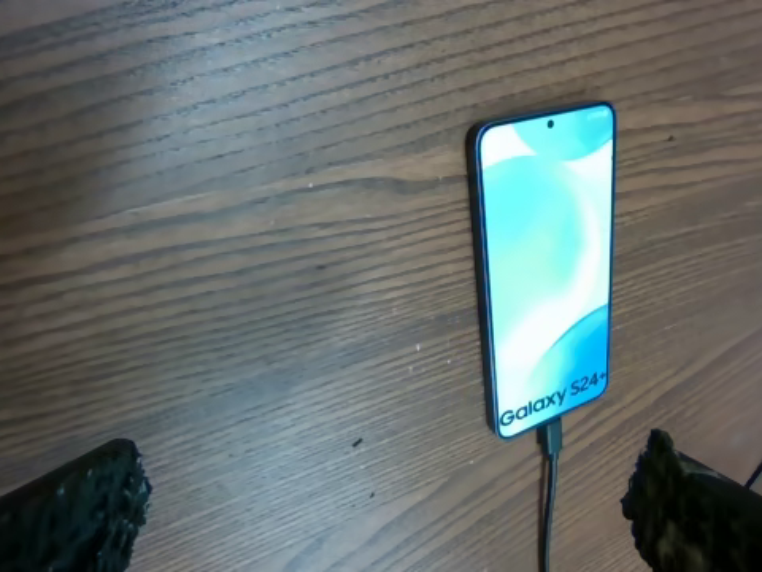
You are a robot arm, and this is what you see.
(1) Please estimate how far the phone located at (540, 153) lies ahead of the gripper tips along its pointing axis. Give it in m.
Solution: 0.150 m
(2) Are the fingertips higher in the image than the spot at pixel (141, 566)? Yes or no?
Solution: yes
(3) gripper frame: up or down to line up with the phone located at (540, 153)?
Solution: up
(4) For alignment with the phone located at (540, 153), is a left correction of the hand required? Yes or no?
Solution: no
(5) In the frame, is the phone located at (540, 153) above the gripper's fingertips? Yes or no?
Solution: yes
